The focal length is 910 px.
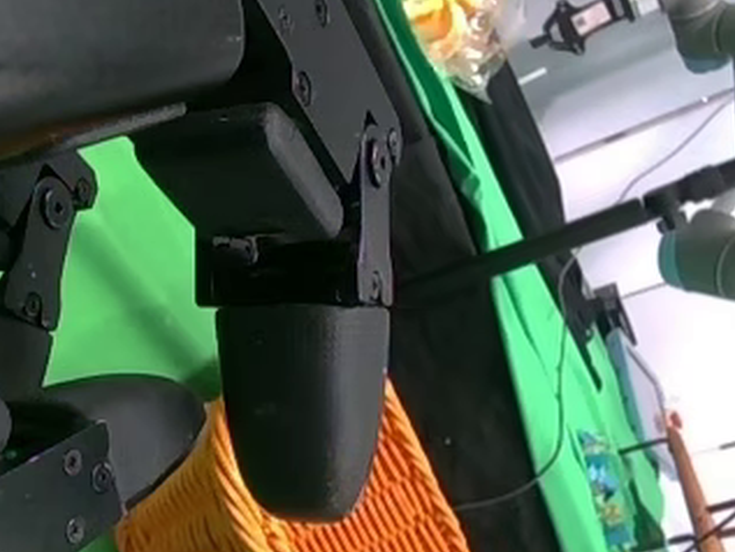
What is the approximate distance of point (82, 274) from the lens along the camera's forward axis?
1.331 feet

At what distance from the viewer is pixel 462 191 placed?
0.945 meters

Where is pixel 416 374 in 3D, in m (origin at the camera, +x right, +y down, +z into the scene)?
(0.048, 0.103, 0.955)

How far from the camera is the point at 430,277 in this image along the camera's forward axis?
909mm

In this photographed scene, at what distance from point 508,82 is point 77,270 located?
1082 mm

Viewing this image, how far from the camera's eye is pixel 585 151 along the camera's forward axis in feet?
6.610

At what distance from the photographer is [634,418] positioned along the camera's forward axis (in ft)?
5.460

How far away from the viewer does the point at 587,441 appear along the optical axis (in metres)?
1.089

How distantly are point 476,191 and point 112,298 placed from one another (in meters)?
0.581

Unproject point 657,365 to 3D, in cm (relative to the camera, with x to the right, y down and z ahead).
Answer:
(65.7, 20.8, 215.7)

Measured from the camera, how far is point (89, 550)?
0.345 meters

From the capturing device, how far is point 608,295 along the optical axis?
1.965 metres

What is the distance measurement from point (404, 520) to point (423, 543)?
1.7cm

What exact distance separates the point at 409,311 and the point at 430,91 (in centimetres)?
22.2

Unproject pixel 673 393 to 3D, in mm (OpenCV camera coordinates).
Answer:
(694, 272, 2156)

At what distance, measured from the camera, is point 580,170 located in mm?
2031
